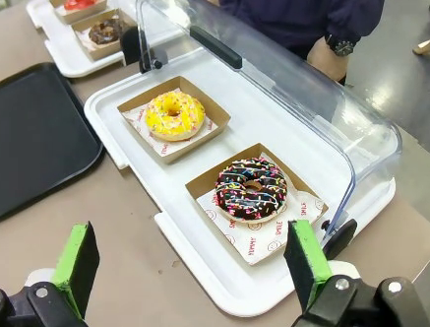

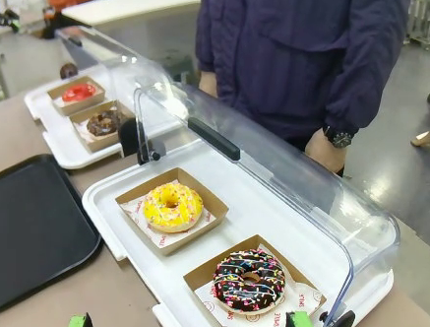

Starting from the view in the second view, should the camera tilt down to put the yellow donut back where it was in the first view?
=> Yes.
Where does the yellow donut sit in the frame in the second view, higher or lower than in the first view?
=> Lower.
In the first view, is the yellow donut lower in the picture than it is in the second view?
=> No.
